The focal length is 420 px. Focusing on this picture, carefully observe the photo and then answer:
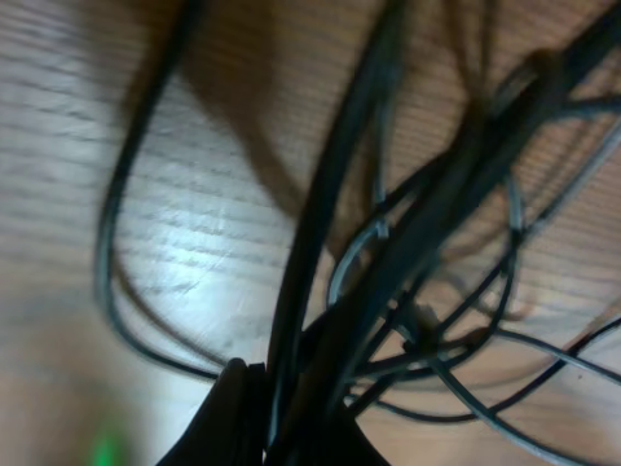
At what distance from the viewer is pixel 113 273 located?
136 millimetres

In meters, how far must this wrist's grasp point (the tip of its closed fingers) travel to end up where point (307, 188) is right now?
0.065

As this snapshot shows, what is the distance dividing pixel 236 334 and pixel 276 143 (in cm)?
8.3

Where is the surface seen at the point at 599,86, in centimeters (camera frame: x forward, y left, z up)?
(14.6, -9.5, 4.8)

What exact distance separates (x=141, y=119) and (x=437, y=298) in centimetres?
14.2

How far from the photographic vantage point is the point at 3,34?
90 mm

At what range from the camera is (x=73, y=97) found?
102 mm

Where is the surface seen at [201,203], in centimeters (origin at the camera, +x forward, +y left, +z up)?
(13.0, 3.5, 0.9)

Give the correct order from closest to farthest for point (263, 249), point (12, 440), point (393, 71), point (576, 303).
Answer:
point (393, 71) → point (263, 249) → point (12, 440) → point (576, 303)

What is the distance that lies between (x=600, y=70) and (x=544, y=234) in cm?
6.7

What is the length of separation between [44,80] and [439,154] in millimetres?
118

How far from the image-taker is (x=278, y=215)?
0.140 metres

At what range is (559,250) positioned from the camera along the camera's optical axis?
7.57 inches

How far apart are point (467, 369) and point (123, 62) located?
218 mm

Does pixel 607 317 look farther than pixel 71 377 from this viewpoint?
Yes

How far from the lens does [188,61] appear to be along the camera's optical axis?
0.105m

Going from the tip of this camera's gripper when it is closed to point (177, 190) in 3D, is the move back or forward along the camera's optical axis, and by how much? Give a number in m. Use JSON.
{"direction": "forward", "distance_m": 0.030}

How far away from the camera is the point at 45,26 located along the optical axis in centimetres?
9.2

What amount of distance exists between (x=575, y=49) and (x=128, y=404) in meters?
0.211

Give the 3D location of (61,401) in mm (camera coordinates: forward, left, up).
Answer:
(165, 103, -70)

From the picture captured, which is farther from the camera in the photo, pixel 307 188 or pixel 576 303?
pixel 576 303

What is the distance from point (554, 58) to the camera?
13.5 cm

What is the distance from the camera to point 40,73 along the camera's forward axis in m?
0.096

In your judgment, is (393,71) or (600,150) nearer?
(393,71)

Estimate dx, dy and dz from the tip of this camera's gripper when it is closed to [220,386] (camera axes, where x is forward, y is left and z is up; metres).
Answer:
(-0.017, 0.008, 0.005)

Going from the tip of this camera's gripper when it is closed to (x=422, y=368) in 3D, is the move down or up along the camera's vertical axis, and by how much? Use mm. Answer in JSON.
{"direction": "down", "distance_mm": 35}

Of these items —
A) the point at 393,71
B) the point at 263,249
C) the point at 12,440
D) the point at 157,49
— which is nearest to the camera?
the point at 157,49
